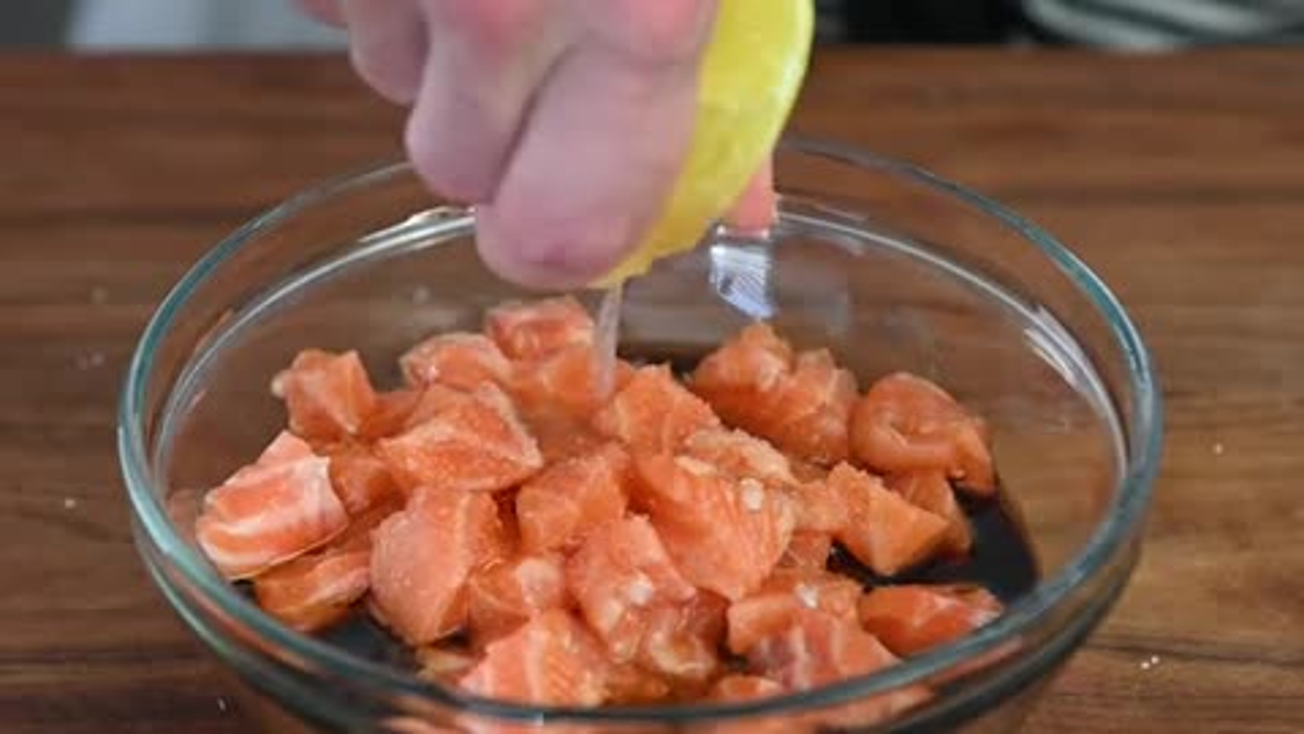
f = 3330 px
Prompt: Which is greater in size, the raw salmon piece near (832, 664) or the bowl rim? Answer in a sentence.
Response: In reality, between the raw salmon piece near (832, 664) and the bowl rim, the bigger object is the bowl rim.

Prompt: Can you tell how far the bowl rim is from the camera? Answer in a sentence.
Response: The camera sees the bowl rim at a depth of 55.0 cm.

